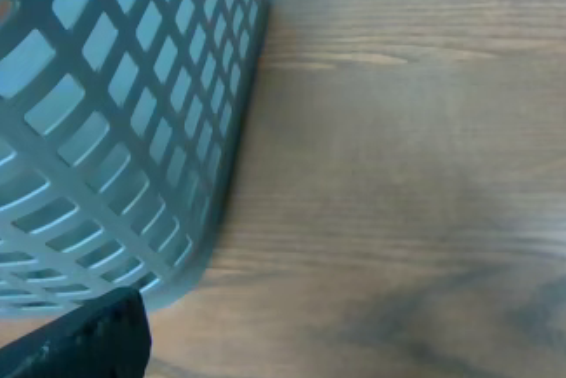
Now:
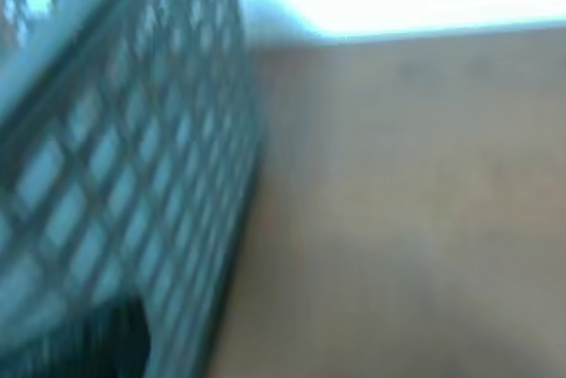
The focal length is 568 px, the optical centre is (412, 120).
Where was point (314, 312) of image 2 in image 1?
[329, 135]
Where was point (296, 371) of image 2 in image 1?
[315, 187]
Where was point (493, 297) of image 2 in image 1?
[506, 119]
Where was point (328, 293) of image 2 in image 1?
[342, 117]
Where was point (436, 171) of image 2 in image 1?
[449, 0]
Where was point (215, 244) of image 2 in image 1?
[227, 68]
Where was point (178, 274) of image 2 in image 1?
[192, 90]
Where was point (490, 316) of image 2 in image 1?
[502, 136]
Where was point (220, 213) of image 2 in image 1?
[230, 37]
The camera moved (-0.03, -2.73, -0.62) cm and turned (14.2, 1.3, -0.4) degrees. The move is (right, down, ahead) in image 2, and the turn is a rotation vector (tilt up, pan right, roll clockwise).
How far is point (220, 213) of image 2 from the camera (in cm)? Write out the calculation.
In image 1: (230, 37)
Lens distortion: small
With the camera's turn undone = (230, 37) rotated by (-14.2, -1.3, 0.4) degrees = (217, 177)
Parallax in y = 177 - 213 = -36 px
Pixels from centre = 177 - 120 = 57 px
Depth = (focal length * move down - pixels from centre * move ahead) / parallax = (568 * (-2.73) - 57 * (-0.62)) / (-36) = (-1550.64 - (-35.34)) / (-36) = -1515.3 / (-36) = 42.1 cm
